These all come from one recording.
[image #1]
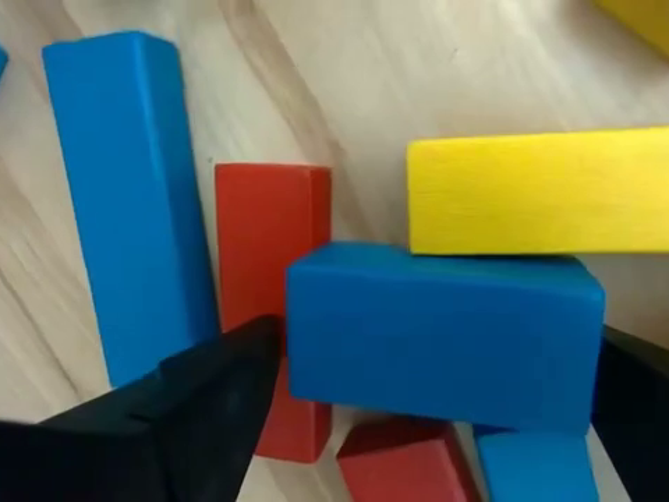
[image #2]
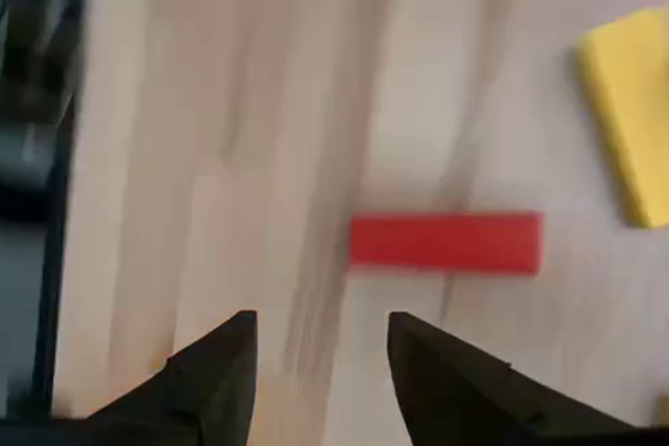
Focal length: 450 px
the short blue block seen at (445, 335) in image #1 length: 0.057 m.
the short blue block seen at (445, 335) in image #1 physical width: 0.030 m.
